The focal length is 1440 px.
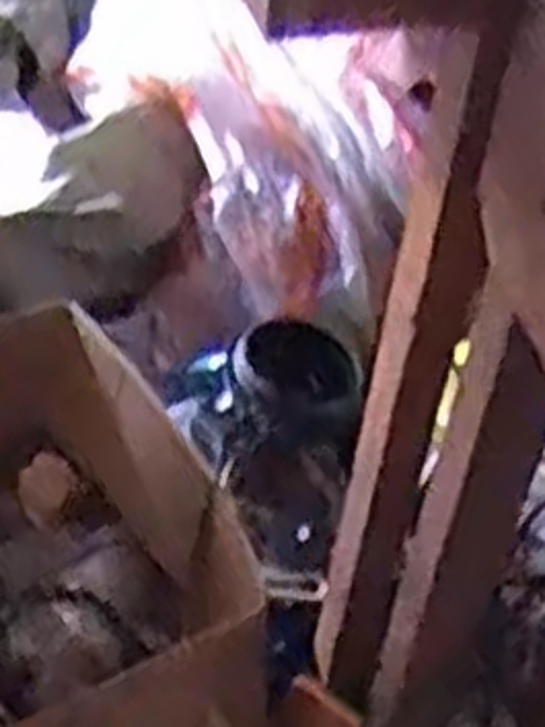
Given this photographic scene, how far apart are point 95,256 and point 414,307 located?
568mm

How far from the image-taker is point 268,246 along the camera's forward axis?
1.358 meters

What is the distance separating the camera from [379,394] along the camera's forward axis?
966mm

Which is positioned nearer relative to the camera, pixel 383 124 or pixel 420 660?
pixel 420 660

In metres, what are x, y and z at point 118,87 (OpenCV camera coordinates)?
(-0.154, -0.274, 1.481)

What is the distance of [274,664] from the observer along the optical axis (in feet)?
4.048

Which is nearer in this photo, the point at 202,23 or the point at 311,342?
the point at 311,342

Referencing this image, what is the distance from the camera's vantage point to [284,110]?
1380 millimetres

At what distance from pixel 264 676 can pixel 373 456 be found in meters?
0.315

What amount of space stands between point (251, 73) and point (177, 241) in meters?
0.215

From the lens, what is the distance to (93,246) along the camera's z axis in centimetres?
139.1

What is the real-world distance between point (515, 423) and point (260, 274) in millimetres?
556

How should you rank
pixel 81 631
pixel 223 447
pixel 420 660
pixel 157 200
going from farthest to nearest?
pixel 157 200, pixel 223 447, pixel 81 631, pixel 420 660

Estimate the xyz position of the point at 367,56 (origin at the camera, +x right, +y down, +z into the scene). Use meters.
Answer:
(0.090, -0.289, 1.406)

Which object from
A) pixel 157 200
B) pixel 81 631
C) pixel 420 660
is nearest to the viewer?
pixel 420 660

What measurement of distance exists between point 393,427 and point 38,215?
50.9 cm

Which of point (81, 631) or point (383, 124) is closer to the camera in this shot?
point (81, 631)

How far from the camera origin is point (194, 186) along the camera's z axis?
4.711ft

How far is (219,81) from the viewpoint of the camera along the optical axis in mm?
1367

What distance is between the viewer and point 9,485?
3.863 feet

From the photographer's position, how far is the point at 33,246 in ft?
4.483

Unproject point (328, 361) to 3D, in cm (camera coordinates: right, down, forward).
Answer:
(5.0, -0.1, 130.0)

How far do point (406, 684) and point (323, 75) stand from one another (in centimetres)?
66.1
